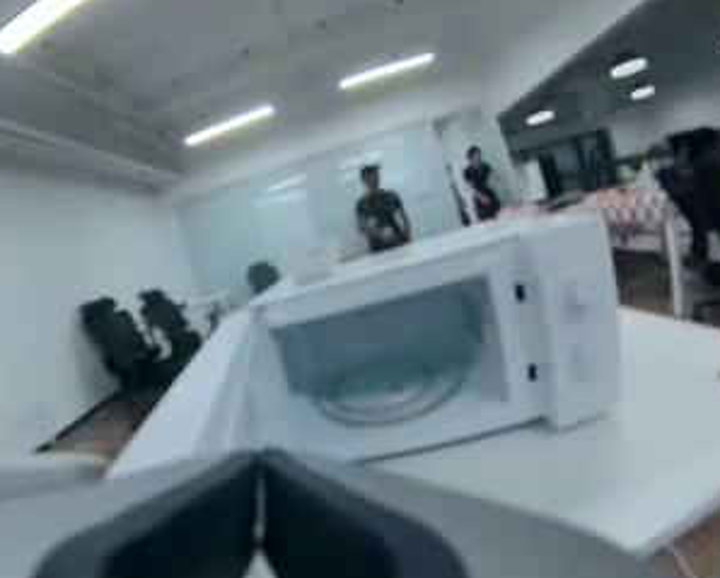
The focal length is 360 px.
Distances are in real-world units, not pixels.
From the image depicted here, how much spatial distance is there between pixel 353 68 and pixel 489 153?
242.5 centimetres

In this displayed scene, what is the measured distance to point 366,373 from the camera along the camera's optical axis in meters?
0.676

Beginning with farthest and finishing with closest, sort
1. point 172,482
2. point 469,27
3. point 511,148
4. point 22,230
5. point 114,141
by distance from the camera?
1. point 511,148
2. point 469,27
3. point 114,141
4. point 22,230
5. point 172,482

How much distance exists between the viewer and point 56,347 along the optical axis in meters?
2.574

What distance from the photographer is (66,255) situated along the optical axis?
293.0 cm

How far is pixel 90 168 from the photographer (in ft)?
11.515

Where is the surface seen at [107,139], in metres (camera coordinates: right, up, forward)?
(-3.098, 1.942, 3.620)

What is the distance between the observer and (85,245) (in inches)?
128.05

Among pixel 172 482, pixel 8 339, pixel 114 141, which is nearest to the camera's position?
pixel 172 482

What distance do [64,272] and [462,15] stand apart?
6.023 m

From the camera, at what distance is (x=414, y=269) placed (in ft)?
1.428

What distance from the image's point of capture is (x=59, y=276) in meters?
2.787

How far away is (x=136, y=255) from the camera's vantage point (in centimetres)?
418.4

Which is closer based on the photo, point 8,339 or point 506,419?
point 506,419

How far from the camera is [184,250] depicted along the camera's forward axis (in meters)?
5.351

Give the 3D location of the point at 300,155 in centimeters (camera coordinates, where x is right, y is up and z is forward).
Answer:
(-84.5, 204.4, 532.3)

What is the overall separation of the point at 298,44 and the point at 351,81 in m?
0.890

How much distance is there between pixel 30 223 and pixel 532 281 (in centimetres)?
395.9

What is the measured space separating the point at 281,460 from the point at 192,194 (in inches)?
235.86

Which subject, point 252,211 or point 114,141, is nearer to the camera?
point 114,141

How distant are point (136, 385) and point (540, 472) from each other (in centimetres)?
298.0

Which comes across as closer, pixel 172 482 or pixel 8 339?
pixel 172 482

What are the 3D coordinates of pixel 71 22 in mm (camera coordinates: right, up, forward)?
(-2582, 2611, 2233)
